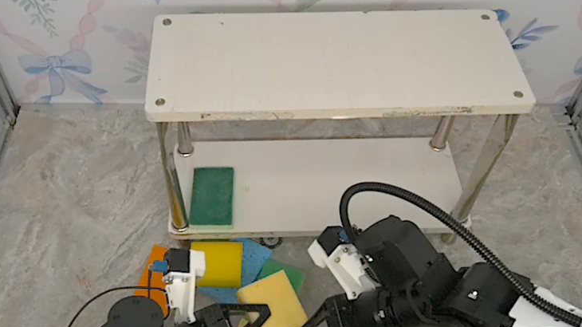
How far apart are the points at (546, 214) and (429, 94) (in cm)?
46.5
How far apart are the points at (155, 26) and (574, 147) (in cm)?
86.3
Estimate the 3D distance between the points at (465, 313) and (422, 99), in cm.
30.7
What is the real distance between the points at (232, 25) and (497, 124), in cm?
39.4
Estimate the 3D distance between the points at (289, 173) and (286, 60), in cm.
27.8
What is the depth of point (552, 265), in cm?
100.6
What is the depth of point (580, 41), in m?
1.139
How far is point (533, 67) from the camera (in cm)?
118.9
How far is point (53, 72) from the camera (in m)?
1.208
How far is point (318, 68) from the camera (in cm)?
79.8
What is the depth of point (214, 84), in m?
0.776
